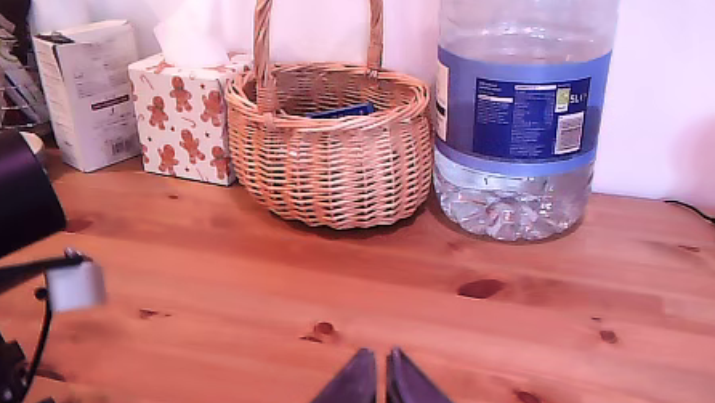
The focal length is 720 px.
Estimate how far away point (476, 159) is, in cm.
65.1
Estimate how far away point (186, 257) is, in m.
0.671
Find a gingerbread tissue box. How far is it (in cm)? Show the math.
Pixel: (175, 114)
Edge pixels: (187, 178), (189, 67)
Size in the image = √((189 - 187)² + (178 - 67)²) = 111 px
True size ≈ 12.6 cm
Distance from the camera = focal length × true size / size in the image = 720 × 12.6 / 111 = 81.7 cm
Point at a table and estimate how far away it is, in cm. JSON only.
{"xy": [566, 360], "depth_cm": 53.4}
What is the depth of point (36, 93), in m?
0.891
